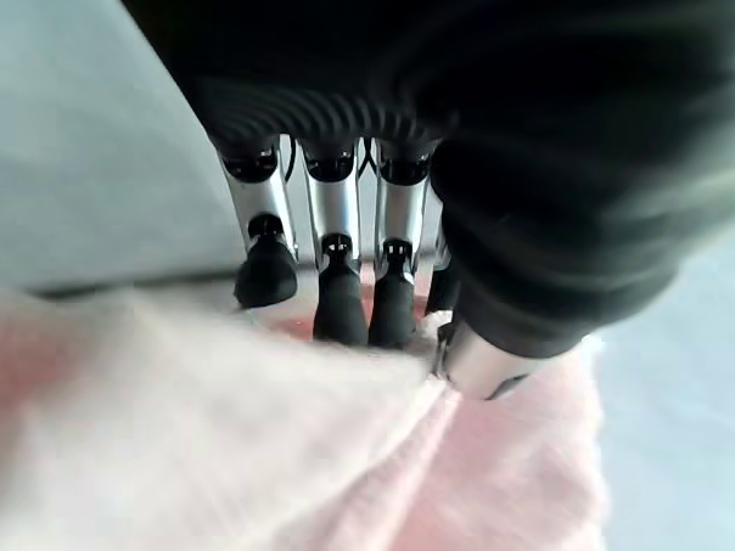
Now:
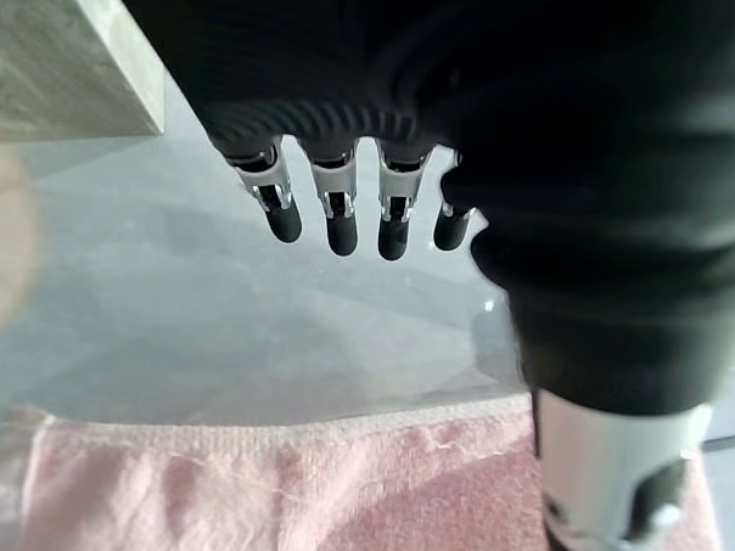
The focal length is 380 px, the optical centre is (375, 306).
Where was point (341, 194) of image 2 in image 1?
on the gripper
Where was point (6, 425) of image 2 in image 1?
out of view
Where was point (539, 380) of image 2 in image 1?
on the gripper
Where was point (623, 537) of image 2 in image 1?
moved
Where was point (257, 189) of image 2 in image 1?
on the gripper
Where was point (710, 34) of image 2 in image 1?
on the gripper
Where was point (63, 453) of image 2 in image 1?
out of view
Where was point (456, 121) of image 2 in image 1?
on the gripper
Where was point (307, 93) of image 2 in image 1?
on the gripper
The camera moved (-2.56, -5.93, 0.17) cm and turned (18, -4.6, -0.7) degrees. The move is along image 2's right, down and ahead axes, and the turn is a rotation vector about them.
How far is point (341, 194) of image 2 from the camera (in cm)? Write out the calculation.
Match in image 1: it moves with the camera, so can't triangulate
Depth ~ 15.6 cm
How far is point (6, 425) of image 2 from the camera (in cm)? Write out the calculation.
Match in image 1: out of view, so can't triangulate
Depth ~ 20.2 cm
